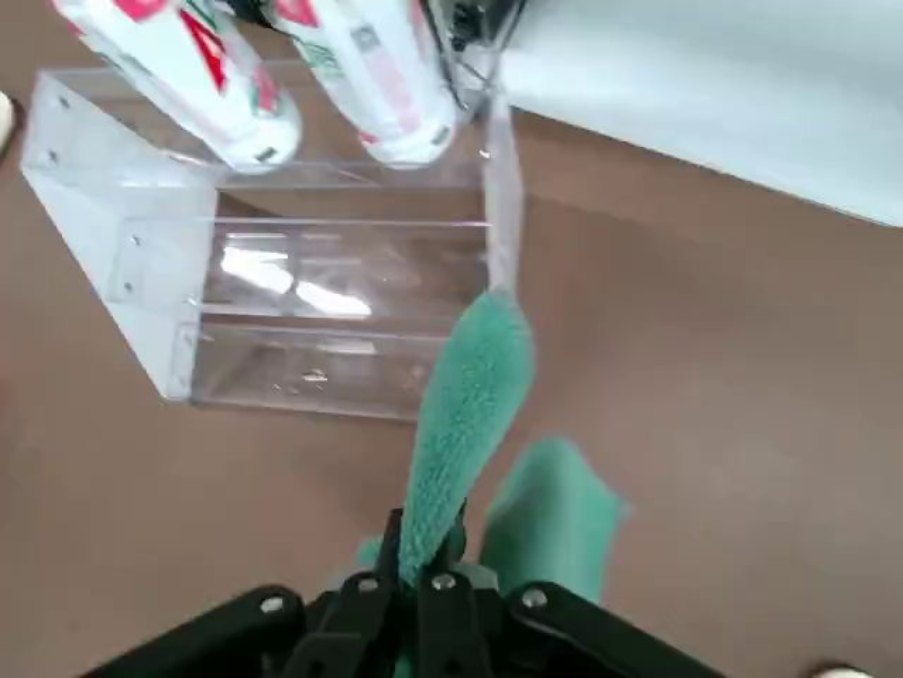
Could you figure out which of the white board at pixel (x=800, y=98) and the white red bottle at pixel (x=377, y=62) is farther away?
the white board
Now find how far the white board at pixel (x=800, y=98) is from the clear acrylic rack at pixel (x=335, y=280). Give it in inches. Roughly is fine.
roughly 19 inches
